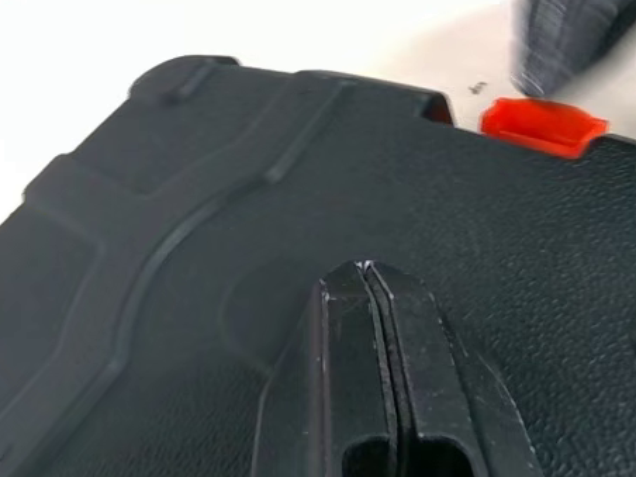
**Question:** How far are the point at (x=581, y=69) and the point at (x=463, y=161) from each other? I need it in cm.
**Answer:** Best guess: 3.2 centimeters.

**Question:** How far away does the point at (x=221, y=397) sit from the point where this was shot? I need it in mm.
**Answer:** The point at (x=221, y=397) sits about 101 millimeters away.

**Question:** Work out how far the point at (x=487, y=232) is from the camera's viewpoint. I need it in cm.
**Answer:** It's about 10.6 centimeters away.

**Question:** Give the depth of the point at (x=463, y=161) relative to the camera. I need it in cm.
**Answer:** Somewhere near 11.8 centimeters.

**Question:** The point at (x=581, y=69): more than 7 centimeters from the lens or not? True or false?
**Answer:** True

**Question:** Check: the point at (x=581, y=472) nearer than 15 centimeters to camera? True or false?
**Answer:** True

